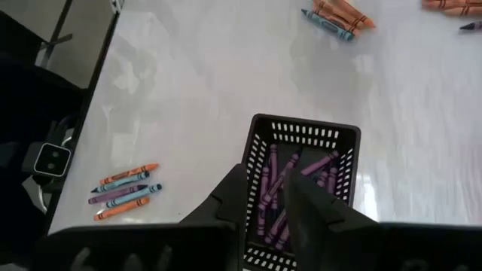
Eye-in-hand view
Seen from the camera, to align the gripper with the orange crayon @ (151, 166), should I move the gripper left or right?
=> left
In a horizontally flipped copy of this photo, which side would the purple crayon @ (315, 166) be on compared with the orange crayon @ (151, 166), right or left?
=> left
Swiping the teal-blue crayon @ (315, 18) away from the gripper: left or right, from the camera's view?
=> right
